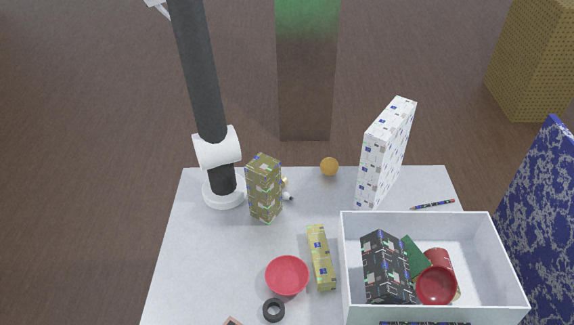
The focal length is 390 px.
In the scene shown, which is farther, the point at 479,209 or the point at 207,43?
the point at 479,209

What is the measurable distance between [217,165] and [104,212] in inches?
56.16

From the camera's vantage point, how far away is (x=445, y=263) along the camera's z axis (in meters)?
0.956

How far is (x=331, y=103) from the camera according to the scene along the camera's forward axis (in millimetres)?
2409

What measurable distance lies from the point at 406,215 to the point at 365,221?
10.6cm

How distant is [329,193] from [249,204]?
263 millimetres

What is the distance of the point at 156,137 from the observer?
2677 mm

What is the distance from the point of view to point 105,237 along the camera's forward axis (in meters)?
2.072

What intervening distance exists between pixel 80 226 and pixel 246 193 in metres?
1.385

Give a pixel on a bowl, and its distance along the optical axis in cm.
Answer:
(287,275), 101.2 cm

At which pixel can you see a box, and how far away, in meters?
(264, 187), 1.029 meters

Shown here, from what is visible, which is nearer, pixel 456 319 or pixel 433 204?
pixel 456 319

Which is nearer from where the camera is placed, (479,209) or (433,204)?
(433,204)

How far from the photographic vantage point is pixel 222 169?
43.36 inches

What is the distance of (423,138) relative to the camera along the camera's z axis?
2.618 m

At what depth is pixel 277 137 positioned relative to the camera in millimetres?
2654

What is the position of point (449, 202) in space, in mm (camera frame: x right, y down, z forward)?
(490, 122, 1178)

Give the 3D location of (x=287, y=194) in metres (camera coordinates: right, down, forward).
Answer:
(0.001, 0.098, 1.190)

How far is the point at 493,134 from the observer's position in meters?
2.636
